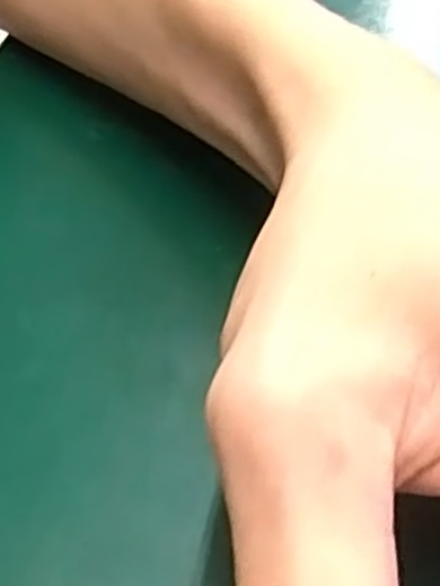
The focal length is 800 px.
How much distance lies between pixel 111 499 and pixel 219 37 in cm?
10.5

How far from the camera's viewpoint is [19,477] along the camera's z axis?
171mm

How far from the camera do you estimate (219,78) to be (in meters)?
0.189

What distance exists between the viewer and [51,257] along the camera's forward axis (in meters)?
0.216

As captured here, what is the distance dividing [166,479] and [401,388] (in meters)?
0.069

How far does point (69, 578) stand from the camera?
156 mm

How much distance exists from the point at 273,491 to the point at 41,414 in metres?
0.086

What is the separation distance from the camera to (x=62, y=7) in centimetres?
24.1

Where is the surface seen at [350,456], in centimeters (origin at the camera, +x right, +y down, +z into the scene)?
(1.7, 2.1, 10.9)

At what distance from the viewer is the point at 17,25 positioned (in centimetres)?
27.6

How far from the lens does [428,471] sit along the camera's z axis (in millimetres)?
115

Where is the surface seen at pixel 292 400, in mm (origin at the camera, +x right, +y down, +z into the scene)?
(9, 14, 109)

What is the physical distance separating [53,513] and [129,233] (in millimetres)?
81

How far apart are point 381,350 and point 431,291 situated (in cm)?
1.1

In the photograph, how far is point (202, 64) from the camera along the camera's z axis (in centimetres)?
19.3

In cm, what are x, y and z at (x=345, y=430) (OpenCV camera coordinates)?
(1.6, 1.7, 10.9)

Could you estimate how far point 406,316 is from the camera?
11.6 centimetres

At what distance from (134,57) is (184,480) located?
11.7cm
